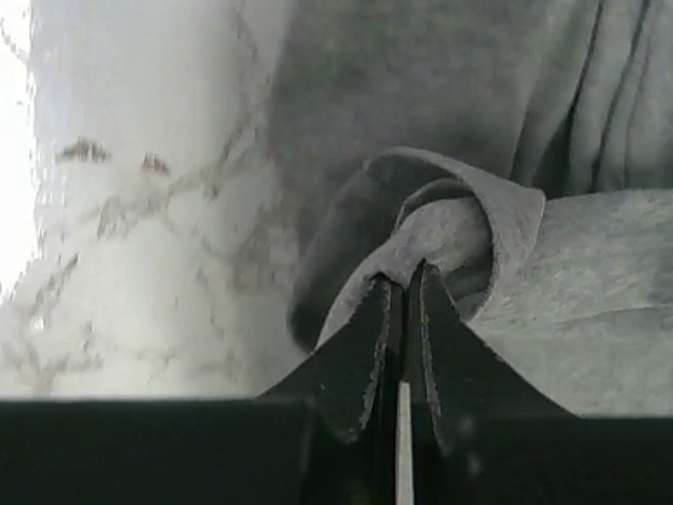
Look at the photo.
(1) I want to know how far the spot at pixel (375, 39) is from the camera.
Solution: 20.4 cm from the camera.
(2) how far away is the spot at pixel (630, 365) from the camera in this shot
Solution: It's 22.8 cm away.
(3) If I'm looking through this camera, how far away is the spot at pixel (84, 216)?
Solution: I'd say 21.6 cm.
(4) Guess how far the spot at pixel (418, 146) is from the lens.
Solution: Its depth is about 21.4 cm.
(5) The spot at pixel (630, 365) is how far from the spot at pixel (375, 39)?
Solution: I'd say 13.9 cm.
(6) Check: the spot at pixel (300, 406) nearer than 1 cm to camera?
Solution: no
